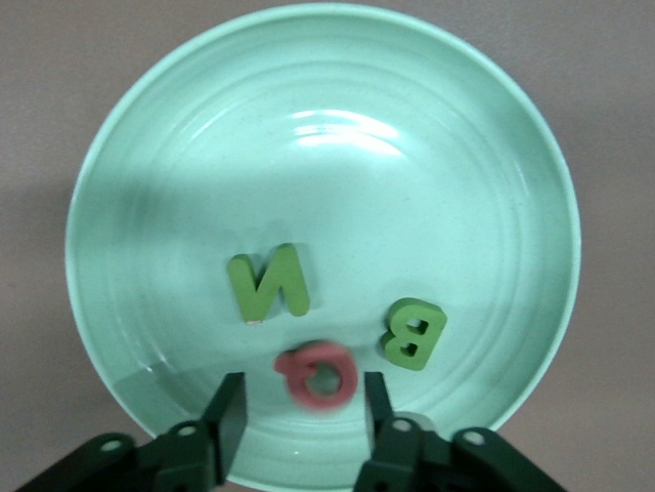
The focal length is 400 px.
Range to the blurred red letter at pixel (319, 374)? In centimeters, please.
18.0 centimeters
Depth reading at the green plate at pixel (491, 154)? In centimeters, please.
15.7 centimeters
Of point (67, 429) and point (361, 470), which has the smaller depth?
Point (361, 470)
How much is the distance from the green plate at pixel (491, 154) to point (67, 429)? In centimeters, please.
23.1 centimeters
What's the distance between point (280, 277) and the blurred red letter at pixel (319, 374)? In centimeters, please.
5.1 centimeters
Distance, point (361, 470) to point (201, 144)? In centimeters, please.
12.8 centimeters
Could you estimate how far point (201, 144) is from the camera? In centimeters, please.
15.7 centimeters
